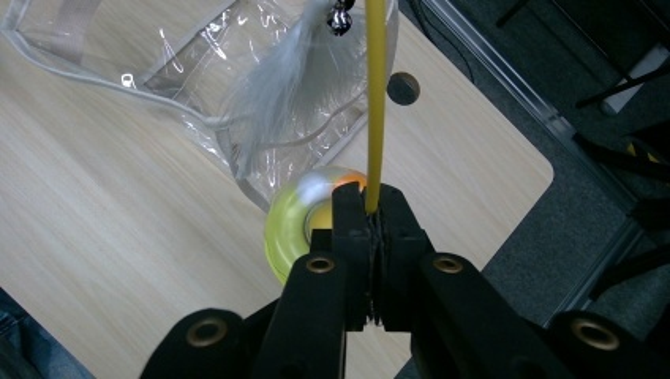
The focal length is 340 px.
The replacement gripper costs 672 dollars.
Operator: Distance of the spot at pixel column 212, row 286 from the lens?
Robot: approximately 41.0 cm
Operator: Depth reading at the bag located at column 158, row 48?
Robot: approximately 43.8 cm
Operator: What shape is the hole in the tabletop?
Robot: Round
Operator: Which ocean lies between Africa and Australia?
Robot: The Indian Ocean lies between Africa and Australia.
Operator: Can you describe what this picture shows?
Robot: A black gripper is above a light wood tabletop with a yellow rod at its jaws, near a round yellow-green item and a clear plastic bag.
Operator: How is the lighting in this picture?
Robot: Somewhat dim indoor light
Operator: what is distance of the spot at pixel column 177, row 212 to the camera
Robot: approximately 41.6 cm
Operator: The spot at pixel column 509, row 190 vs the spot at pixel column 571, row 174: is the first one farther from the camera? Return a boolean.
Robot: false
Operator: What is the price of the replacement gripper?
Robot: 672 dollars
